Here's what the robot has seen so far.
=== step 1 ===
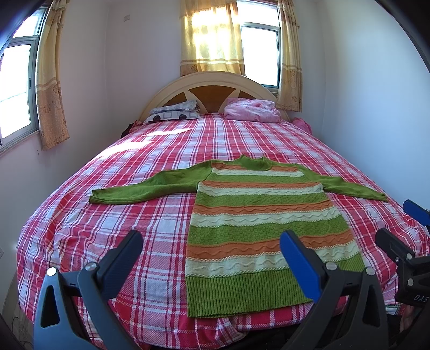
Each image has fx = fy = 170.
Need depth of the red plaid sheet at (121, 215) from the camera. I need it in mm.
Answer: ~394mm
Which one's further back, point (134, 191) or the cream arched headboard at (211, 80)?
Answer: the cream arched headboard at (211, 80)
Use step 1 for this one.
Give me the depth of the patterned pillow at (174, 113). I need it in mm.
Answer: ~1584mm
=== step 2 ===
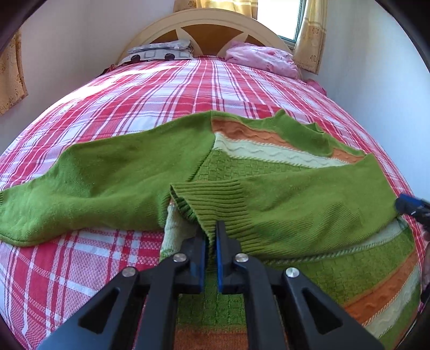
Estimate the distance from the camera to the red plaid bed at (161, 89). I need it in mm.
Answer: ~367mm
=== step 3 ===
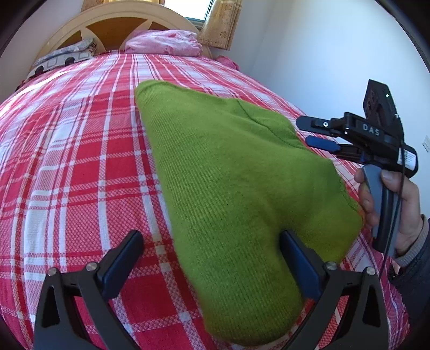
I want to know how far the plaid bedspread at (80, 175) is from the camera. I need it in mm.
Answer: ~125mm
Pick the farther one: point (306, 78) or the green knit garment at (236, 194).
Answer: point (306, 78)
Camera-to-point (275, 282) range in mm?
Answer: ~73mm
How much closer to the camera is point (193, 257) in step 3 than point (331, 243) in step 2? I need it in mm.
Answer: 28mm
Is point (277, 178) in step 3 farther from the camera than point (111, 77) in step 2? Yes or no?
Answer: no
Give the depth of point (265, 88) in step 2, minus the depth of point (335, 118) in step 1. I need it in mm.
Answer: -1124mm
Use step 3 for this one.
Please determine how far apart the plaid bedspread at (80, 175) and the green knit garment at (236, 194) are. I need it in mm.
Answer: ~147mm
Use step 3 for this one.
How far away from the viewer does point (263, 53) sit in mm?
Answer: ~1465mm
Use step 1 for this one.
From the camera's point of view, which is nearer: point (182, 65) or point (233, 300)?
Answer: point (233, 300)
